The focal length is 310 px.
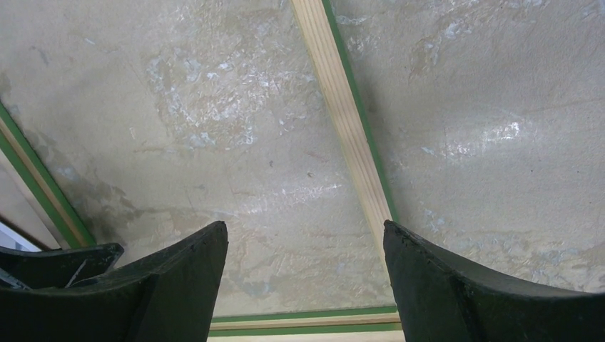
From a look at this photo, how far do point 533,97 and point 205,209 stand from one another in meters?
0.25

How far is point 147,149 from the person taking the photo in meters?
0.26

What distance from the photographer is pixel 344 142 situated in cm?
18.7

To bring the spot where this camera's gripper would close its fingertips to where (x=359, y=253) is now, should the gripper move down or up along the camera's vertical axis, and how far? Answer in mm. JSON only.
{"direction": "down", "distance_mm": 35}

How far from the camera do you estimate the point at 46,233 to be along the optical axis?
349 mm

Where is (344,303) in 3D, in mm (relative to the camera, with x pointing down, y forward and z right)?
(112, 269, 31)

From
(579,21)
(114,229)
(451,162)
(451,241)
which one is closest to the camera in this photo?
(579,21)

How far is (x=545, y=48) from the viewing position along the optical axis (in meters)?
0.16

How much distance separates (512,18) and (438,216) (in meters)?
0.12

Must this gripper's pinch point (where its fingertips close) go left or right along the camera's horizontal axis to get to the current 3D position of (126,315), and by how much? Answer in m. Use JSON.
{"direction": "left", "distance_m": 0.037}

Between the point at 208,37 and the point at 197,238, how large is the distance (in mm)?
149

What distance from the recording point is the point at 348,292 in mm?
262

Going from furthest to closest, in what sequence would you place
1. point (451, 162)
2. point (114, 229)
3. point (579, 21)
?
point (114, 229)
point (451, 162)
point (579, 21)

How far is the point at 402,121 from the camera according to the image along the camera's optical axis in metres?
0.19

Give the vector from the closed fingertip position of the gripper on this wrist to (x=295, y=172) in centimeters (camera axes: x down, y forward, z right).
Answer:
(-2.9, 8.1, -0.8)

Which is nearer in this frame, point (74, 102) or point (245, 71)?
point (245, 71)

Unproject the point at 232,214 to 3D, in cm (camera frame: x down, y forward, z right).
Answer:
(3.3, 26.2, -6.4)

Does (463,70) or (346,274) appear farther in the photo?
(346,274)

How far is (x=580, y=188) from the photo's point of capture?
181mm

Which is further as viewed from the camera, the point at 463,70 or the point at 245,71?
the point at 245,71

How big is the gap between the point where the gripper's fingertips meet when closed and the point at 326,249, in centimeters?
10.8

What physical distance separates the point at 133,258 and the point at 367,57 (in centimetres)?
30.5

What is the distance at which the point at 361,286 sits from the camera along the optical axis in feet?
0.84

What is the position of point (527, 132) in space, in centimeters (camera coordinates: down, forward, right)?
(-2.5, 17.7, 12.7)

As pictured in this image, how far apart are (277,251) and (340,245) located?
0.184ft

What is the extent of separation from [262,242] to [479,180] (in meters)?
0.17

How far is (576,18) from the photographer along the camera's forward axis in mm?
151
